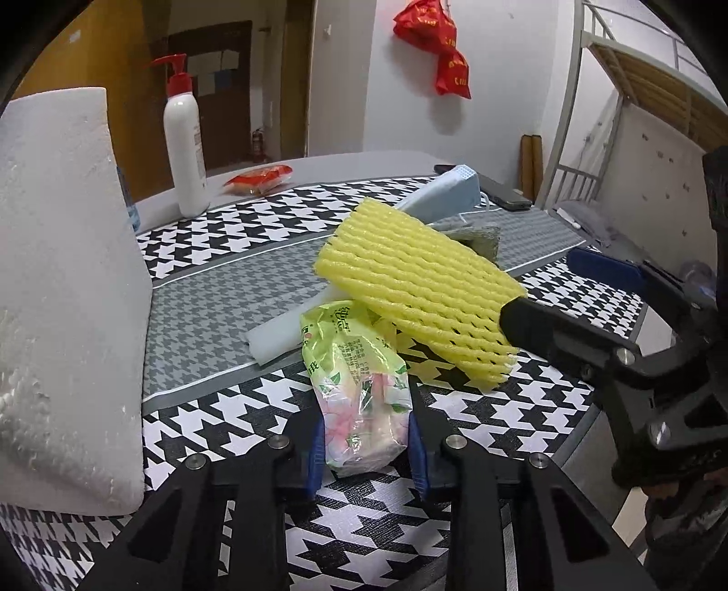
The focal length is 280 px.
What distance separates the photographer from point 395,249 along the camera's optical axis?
12.9 cm

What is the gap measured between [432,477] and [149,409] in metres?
0.142

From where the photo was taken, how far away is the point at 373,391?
0.101 meters

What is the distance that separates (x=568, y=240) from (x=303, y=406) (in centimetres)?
38.6

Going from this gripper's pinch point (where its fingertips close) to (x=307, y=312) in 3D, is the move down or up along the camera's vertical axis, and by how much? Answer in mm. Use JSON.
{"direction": "up", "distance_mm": 36}

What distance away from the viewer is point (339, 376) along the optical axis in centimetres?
10.4

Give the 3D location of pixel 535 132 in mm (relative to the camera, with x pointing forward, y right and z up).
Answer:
(1572, 1359, 1480)

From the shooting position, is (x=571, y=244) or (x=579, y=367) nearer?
(x=579, y=367)

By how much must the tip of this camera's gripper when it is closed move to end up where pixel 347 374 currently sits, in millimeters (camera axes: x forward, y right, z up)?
(-26, -7, 13)

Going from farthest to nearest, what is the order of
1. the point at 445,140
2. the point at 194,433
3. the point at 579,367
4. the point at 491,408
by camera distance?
the point at 445,140 → the point at 491,408 → the point at 194,433 → the point at 579,367

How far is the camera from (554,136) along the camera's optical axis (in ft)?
4.941

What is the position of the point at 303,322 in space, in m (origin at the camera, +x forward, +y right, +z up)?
(0.118, -0.027, -0.002)

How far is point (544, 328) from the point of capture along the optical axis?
3.18 inches

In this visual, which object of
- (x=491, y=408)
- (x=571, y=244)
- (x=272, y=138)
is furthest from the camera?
(x=272, y=138)

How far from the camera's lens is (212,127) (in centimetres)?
249.2

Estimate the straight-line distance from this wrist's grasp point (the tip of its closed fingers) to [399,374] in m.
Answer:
0.029

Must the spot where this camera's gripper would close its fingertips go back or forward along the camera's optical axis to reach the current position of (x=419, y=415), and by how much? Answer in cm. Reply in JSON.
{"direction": "back", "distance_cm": 3.6}

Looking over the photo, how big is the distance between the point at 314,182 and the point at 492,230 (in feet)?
0.851

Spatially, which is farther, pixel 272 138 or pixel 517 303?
pixel 272 138

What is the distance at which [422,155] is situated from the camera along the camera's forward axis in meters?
0.514

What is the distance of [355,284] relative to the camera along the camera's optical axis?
0.390ft

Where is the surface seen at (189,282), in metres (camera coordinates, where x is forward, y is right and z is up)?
(0.184, -0.136, 0.026)

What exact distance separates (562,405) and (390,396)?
0.379 ft

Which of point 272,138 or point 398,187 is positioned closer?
point 398,187

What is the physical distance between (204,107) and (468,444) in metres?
3.913

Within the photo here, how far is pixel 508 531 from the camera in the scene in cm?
8.4

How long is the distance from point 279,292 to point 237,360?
5.8 cm
